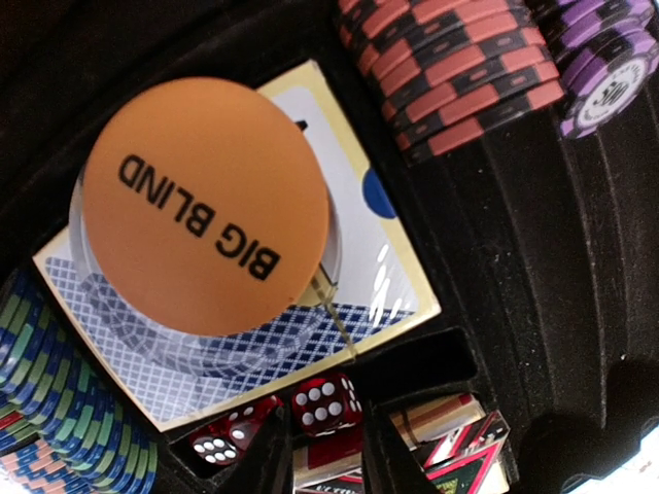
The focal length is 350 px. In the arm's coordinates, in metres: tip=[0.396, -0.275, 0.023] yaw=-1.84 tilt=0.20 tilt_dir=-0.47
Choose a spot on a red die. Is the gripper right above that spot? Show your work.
Red die: pixel (325, 403)
Going straight down, the gripper lands at: (327, 419)
Offset right in the picture: about -0.001 m
Offset up in the picture: about 0.007 m
Picture right, in the arm's axes = (cos(yaw), sin(yaw)) = (cos(-1.84), sin(-1.84)) = (-0.266, -0.964)
Picture up, in the arm's axes = (-sin(yaw), cos(yaw)) = (0.964, -0.266)
Move = offset right * picture right + offset up * picture up = -0.001 * (-0.266, -0.964) + 0.007 * (0.964, -0.266) = (0.007, -0.001) m
New position = tip + move = (0.396, -0.275) + (0.007, -0.001) = (0.403, -0.276) m
Distance to move = sqrt(0.007^2 + (-0.001)^2) = 0.007 m
Lined up (within 0.02 m)? 0.007 < 0.02, so yes
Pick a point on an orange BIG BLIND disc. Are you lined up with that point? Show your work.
Orange BIG BLIND disc: pixel (207, 203)
Going straight down, the gripper lands at: (327, 419)
Offset right in the picture: about -0.021 m
Offset up in the picture: about 0.066 m
Picture right, in the arm's axes = (cos(yaw), sin(yaw)) = (cos(-1.84), sin(-1.84)) = (-0.266, -0.964)
Picture up, in the arm's axes = (-sin(yaw), cos(yaw)) = (0.964, -0.266)
Move = offset right * picture right + offset up * picture up = -0.021 * (-0.266, -0.964) + 0.066 * (0.964, -0.266) = (0.069, 0.003) m
New position = tip + move = (0.396, -0.275) + (0.069, 0.003) = (0.465, -0.272) m
Distance to move = sqrt(0.069^2 + 0.003^2) = 0.069 m
Lined up (within 0.02 m)? 0.069 >= 0.02, so no
